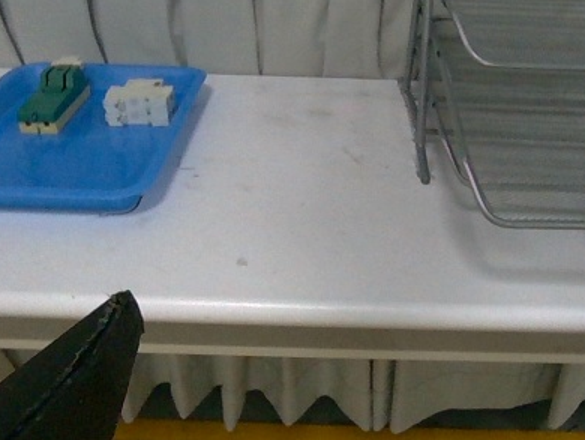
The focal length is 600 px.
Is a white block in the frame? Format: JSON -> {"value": true}
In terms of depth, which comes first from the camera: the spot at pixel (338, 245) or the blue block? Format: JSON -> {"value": null}
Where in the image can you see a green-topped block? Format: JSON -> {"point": [56, 95]}
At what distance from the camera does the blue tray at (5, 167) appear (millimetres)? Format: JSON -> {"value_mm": 638}
